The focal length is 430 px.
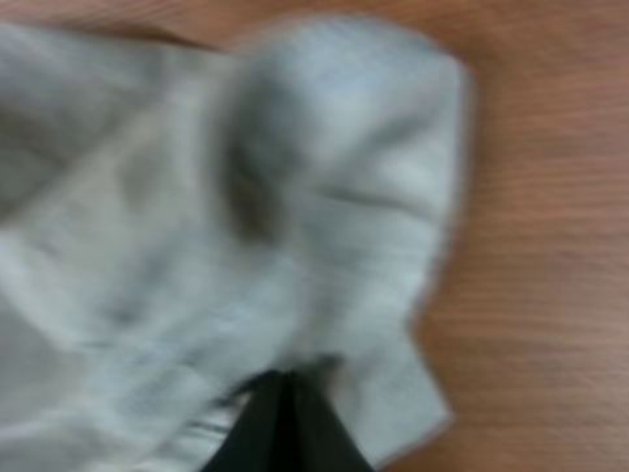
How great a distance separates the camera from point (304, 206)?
0.11m

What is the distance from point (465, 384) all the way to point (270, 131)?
0.285 ft

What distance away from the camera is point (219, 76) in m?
0.10

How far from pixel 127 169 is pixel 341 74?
2.47 inches

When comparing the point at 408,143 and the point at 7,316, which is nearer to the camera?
the point at 408,143

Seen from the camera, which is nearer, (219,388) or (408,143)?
(408,143)

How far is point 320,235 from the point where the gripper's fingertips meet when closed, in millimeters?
39

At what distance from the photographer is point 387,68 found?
0.10 m

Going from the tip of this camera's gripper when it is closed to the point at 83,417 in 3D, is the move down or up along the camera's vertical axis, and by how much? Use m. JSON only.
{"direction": "down", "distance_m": 0.025}

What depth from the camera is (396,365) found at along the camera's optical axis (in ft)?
0.39

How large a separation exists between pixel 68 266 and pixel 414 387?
10.7 cm

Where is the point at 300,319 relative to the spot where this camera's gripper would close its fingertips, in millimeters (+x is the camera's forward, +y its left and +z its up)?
(21, -2, 12)

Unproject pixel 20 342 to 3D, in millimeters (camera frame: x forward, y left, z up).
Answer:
(133, 97, -35)

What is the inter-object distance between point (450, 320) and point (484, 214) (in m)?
0.03

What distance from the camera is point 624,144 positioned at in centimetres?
9.9

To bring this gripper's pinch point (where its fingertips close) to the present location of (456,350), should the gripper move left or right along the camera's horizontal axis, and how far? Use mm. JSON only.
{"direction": "right", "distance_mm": 45}

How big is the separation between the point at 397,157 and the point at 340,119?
0.055ft

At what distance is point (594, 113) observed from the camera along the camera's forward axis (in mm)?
98

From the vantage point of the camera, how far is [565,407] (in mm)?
118

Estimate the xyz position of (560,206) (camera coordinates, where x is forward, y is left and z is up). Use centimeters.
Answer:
(10.4, -5.8, 0.7)

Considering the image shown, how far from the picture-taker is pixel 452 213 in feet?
0.35

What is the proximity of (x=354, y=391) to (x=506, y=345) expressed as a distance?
0.04 metres

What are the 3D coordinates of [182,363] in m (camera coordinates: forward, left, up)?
(0.125, 0.039, -0.038)

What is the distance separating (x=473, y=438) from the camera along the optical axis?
12.4 centimetres

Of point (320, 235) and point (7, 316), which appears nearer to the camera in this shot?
point (320, 235)
